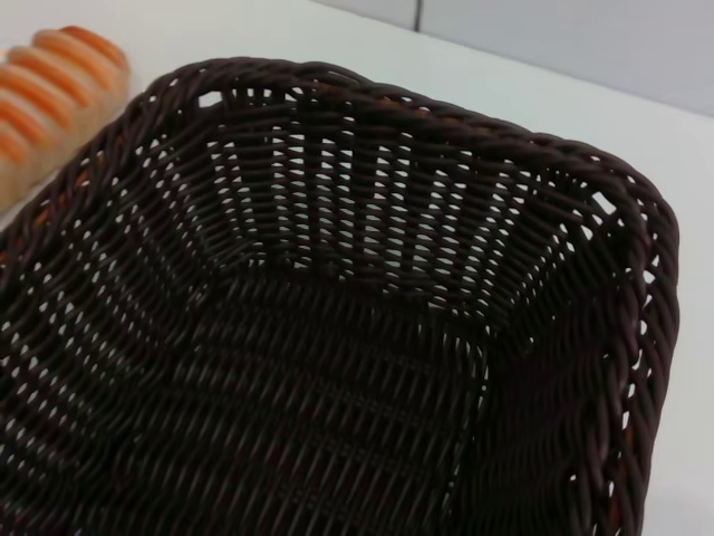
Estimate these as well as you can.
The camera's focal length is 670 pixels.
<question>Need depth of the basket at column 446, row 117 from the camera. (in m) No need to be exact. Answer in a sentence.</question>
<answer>Measured from the camera, the basket at column 446, row 117 is 0.26 m away.</answer>
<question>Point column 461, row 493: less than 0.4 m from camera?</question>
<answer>Yes</answer>
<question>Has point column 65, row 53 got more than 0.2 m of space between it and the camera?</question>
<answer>Yes</answer>
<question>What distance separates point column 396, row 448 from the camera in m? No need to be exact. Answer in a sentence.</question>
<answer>The depth of point column 396, row 448 is 0.29 m.</answer>
